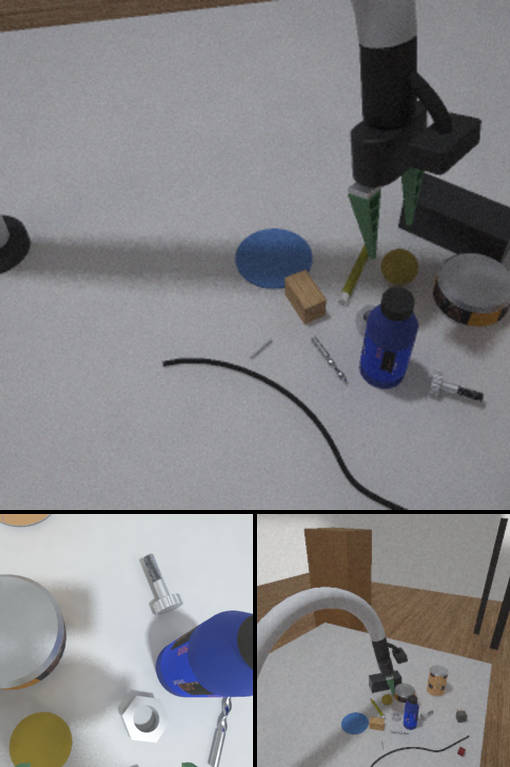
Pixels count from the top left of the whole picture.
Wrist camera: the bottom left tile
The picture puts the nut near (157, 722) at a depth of 208 mm.
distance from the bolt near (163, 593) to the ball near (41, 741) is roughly 147 mm
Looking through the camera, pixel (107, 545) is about 247 mm away.
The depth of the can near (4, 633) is 182 mm.
